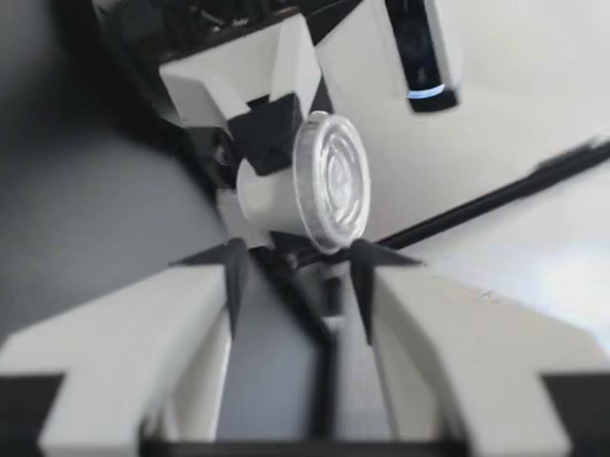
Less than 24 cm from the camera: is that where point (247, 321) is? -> No.
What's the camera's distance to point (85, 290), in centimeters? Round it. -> Around 39 cm.
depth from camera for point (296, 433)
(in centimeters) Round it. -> Around 59 cm.
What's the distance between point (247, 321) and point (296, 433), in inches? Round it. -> Around 5 in.
